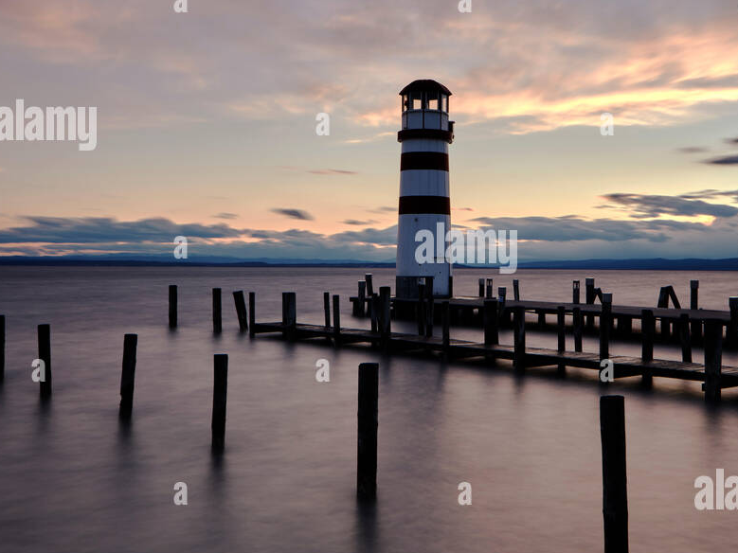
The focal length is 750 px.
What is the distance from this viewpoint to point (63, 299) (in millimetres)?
69902

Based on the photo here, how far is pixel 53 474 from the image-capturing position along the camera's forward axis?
12576mm

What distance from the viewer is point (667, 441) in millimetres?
12824

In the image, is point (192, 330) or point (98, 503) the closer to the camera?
point (98, 503)

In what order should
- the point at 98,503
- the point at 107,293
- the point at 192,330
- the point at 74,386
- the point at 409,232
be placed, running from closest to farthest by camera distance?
1. the point at 98,503
2. the point at 74,386
3. the point at 409,232
4. the point at 192,330
5. the point at 107,293

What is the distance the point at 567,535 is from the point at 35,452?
10.0 meters

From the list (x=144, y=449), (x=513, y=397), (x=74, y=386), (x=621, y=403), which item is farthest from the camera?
(x=74, y=386)

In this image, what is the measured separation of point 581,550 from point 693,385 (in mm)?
11524

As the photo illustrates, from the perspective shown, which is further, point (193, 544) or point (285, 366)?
point (285, 366)

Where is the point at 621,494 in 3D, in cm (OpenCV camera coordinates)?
(246, 214, 701)

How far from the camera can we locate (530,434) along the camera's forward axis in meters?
13.9

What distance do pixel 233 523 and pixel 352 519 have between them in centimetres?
149

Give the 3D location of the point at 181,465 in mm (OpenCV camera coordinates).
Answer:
(-3007, 3087, 12614)

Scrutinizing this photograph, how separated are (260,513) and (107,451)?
4898 mm

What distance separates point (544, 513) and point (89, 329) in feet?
115

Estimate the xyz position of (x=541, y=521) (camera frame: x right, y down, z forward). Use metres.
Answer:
(2.15, 3.07, 9.10)

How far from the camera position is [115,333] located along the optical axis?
122 feet

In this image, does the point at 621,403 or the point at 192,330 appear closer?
the point at 621,403

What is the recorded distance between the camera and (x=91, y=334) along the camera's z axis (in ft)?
122

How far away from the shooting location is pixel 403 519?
953 centimetres

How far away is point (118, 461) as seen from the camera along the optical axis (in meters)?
13.1

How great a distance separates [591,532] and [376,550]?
99.2 inches

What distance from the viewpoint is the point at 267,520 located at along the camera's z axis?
9.77m
